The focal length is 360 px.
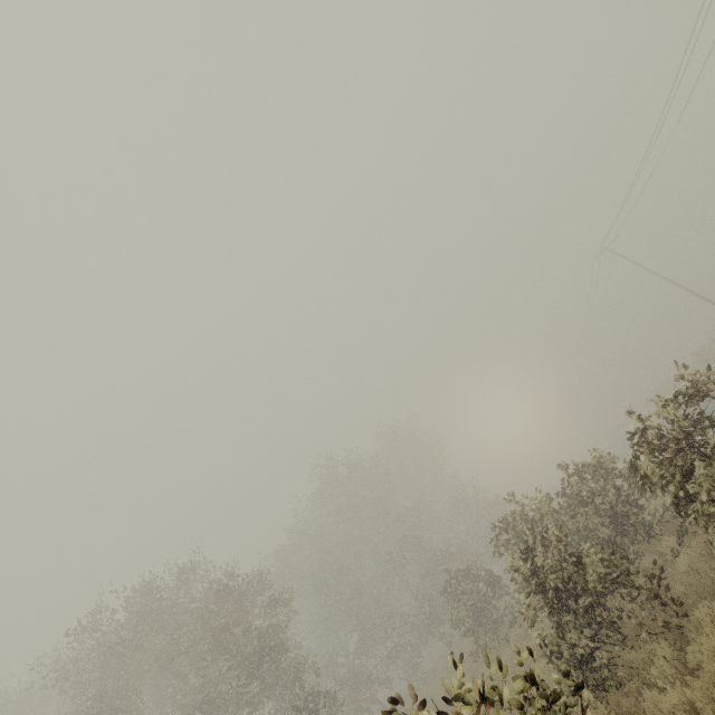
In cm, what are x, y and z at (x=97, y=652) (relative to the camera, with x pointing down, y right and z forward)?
(1074, -944, 1299)

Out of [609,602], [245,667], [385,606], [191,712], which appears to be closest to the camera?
[609,602]

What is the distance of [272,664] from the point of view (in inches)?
524

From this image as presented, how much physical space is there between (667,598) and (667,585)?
0.70 ft

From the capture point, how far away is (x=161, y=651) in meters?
14.1

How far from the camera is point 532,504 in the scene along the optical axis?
11.4 metres

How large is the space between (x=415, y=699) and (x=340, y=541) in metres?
29.6

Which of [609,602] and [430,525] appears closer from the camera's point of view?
[609,602]

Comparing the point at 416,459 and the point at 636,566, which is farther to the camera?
the point at 416,459

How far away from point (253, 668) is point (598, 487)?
13.2m

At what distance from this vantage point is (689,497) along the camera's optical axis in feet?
21.3

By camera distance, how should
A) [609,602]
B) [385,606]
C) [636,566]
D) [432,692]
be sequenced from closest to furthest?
[636,566] < [609,602] < [432,692] < [385,606]

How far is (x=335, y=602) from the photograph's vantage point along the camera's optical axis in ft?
81.9

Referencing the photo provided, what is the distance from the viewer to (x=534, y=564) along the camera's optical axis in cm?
791

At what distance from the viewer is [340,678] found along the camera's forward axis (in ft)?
74.8

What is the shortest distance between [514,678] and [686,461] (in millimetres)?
5211

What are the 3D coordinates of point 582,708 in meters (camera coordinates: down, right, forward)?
(3.16, 2.02, 3.21)

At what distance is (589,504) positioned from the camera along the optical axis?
10500mm

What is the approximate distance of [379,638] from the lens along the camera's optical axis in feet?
87.5

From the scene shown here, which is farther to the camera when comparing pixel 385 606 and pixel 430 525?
pixel 430 525

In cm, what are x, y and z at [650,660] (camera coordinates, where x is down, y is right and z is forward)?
(542, 524, 639)

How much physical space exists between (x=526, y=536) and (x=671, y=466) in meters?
3.28

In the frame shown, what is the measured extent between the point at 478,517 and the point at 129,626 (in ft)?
94.8
